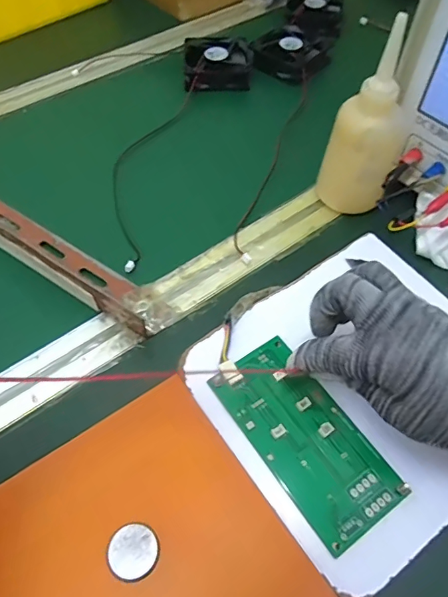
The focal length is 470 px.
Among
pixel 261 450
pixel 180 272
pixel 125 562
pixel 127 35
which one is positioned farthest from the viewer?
pixel 127 35

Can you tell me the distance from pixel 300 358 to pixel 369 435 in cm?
7.4

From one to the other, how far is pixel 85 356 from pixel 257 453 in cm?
15.2

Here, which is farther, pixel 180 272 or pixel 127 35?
pixel 127 35

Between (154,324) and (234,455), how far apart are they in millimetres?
125

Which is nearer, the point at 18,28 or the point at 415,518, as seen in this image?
the point at 415,518

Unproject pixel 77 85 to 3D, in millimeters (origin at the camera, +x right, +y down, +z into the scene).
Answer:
(-178, -258, 564)

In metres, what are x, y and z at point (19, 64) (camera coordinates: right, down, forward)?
(-0.304, -0.347, 0.693)

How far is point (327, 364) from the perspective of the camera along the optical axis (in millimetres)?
280

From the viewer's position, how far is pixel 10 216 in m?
0.44

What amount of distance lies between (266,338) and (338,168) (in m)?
0.17

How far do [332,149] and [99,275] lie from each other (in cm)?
23.3

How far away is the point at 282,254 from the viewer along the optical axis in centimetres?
41.7

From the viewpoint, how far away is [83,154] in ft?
1.90

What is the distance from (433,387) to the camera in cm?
25.5

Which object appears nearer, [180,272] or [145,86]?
[180,272]

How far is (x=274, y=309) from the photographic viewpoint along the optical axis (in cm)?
36.9

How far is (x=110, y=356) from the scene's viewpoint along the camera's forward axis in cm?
36.3

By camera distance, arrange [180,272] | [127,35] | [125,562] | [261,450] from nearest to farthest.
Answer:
[125,562] → [261,450] → [180,272] → [127,35]

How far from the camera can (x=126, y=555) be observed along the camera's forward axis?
0.27m

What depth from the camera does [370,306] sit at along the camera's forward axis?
0.28 meters

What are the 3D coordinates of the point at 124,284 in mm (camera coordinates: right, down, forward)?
(-85, -12, 398)

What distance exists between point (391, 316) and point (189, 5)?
567 millimetres
